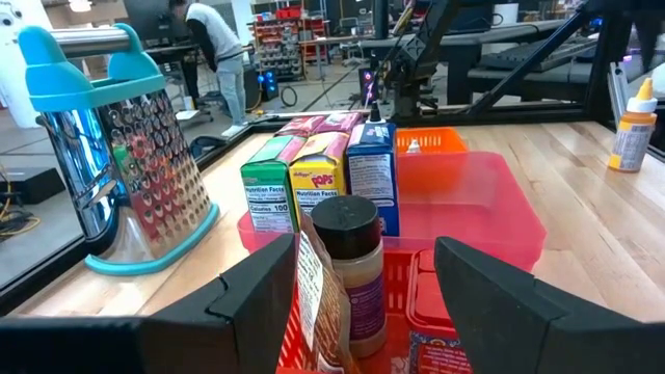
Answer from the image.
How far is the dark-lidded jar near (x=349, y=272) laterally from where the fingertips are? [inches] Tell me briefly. Looks like 0.1 inches left.
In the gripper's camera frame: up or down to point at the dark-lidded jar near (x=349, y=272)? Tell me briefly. Down, in the camera frame.
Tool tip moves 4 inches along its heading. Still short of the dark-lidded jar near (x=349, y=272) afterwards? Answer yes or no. No.
